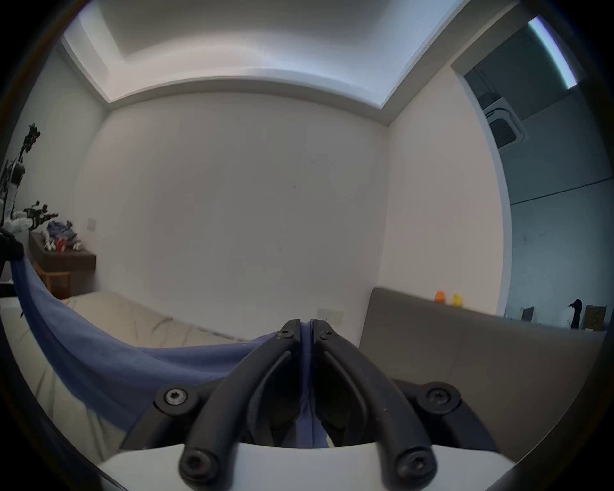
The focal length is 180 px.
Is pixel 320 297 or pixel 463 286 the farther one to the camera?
pixel 320 297

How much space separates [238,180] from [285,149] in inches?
15.38

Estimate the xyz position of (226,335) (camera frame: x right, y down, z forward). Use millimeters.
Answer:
(-504, 564, 982)

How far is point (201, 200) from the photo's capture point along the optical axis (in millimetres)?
1040

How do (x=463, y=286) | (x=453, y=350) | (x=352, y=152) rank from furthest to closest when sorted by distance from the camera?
(x=352, y=152) > (x=463, y=286) > (x=453, y=350)

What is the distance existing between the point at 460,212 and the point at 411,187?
436mm

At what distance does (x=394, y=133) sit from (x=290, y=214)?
1.13 metres

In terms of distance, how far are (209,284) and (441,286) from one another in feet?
4.01

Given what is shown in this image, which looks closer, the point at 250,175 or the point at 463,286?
the point at 463,286

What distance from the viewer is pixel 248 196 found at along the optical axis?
1.09m

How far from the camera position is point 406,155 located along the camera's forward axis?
103.2cm

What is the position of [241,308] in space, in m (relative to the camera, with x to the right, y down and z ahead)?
(-0.400, 0.381, 1.017)

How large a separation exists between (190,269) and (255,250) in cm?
45.0

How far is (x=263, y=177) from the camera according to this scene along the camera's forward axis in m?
1.11

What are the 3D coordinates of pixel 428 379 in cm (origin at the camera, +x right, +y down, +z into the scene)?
(43.6, 47.9, 43.7)

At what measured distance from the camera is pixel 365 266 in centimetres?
114.1

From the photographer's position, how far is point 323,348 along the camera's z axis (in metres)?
0.08

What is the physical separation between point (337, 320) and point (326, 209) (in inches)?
27.89

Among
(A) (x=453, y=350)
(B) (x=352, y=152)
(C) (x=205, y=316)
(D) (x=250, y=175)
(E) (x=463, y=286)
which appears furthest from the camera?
(B) (x=352, y=152)

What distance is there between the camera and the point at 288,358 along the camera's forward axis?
74 mm

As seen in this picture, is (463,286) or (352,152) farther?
(352,152)

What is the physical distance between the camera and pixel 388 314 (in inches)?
33.11

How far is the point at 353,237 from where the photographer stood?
1.15m
